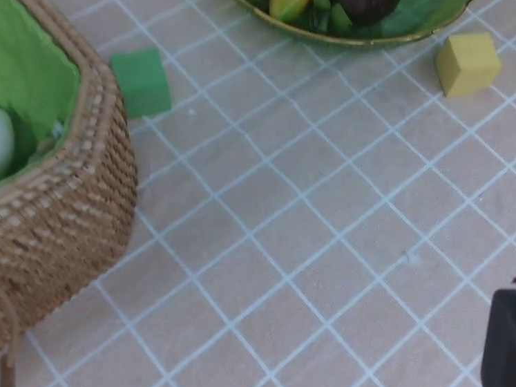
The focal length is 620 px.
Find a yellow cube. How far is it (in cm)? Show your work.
Location: (467, 61)
Edges: (438, 72), (496, 52)
Apparent size = √((496 − 438)² + (72 − 52)²) = 61 px
Physical size ≈ 4.7 cm
Depth = focal length × physical size ÷ apparent size = 620 × 4.7 ÷ 61 = 47.8 cm
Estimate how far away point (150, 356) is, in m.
0.386
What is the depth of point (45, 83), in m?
0.367
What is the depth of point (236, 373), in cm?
38.5
